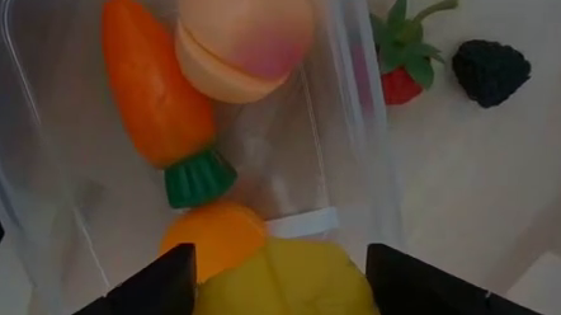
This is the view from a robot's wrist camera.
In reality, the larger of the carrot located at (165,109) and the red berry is the carrot.
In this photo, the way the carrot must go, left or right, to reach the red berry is right.
